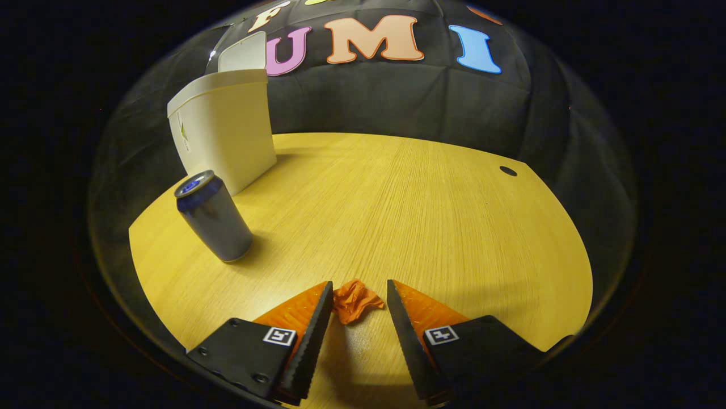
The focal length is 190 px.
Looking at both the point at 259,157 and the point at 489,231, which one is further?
the point at 259,157

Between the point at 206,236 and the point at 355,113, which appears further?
the point at 355,113

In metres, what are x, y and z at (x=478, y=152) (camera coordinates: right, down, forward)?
(0.379, -0.250, 0.459)

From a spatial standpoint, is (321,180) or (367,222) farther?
(321,180)

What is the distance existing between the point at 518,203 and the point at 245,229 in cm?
44.4

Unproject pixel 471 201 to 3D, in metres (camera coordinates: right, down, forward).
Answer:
(0.181, -0.039, 0.258)

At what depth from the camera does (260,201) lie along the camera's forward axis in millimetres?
281

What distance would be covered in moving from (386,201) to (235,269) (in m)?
0.23

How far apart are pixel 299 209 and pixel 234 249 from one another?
113mm

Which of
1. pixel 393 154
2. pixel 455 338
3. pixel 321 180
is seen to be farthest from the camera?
pixel 393 154

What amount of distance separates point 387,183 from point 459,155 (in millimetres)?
279

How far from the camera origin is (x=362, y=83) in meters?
0.47

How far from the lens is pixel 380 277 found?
17.2 centimetres

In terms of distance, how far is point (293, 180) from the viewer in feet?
1.07

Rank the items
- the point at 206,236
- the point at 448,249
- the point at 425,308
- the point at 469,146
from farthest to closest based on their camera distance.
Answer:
the point at 469,146 > the point at 448,249 > the point at 206,236 > the point at 425,308

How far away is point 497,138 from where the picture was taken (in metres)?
0.45

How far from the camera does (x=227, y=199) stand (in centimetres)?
15.8

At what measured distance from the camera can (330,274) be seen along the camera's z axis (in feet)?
0.58

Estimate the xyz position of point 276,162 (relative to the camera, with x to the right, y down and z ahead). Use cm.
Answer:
(-19.7, -16.6, 39.8)

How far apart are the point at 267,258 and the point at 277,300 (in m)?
0.06

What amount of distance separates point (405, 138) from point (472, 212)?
39.5 cm

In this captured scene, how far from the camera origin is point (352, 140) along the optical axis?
50.8 cm

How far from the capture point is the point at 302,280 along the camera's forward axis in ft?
0.56
